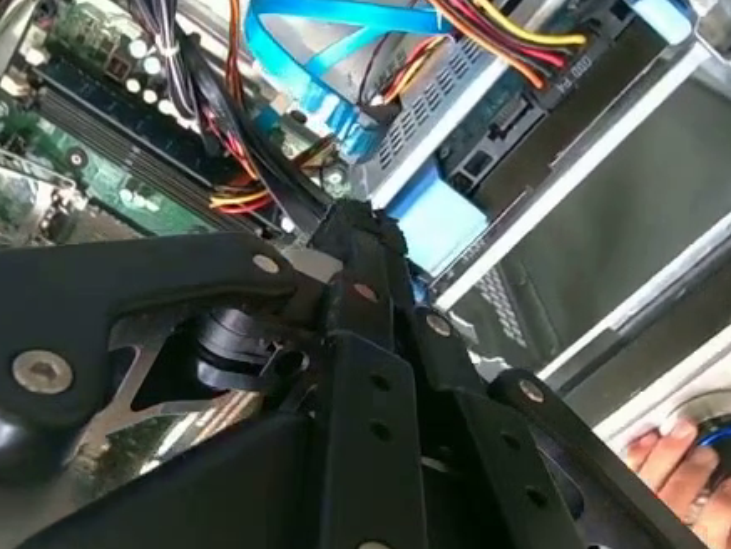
Find the depth of the disk at (529,109). Answer in cm. 19.4 centimetres.
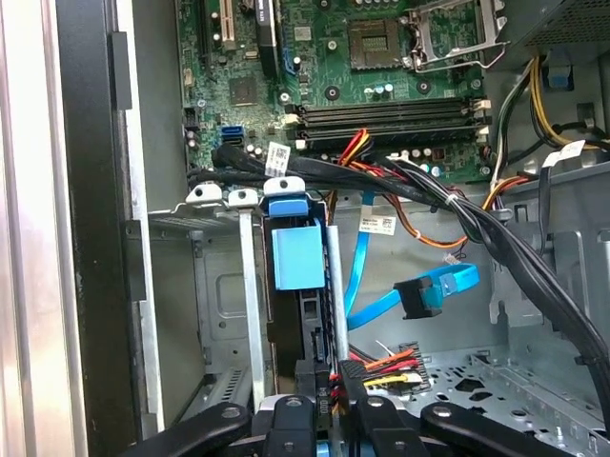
Find the depth of the disk at (297,260). Answer in cm. 16.1 centimetres.
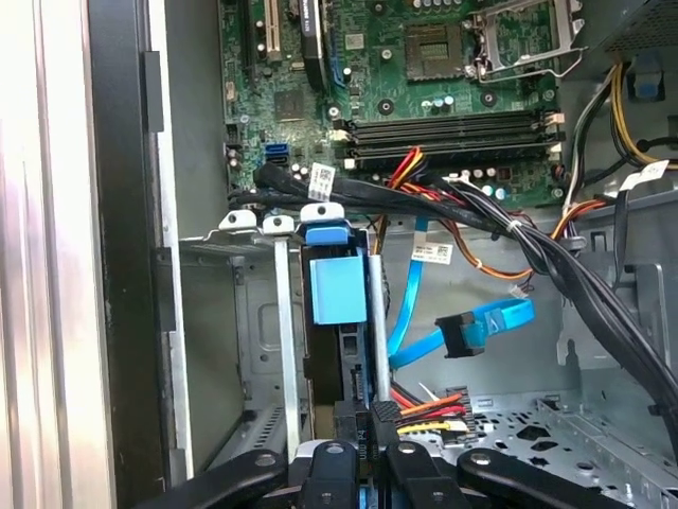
Find the depth of the disk at (339,290). Answer in cm. 16.8 centimetres.
